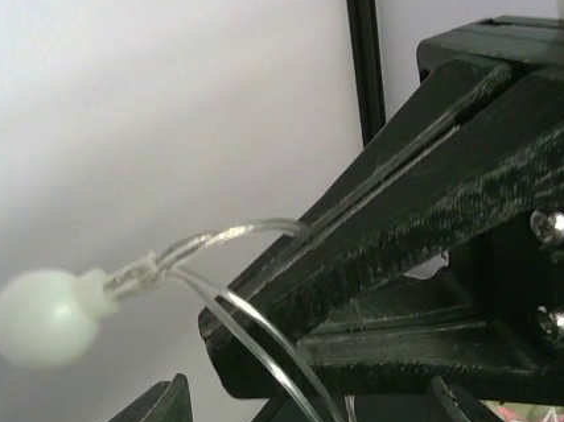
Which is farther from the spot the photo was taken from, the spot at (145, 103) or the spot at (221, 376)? The more distant is the spot at (145, 103).
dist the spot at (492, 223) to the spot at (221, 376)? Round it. Estimated: 2 inches.
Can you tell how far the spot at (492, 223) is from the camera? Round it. Roughly 3 inches.
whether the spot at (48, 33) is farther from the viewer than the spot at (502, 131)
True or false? true
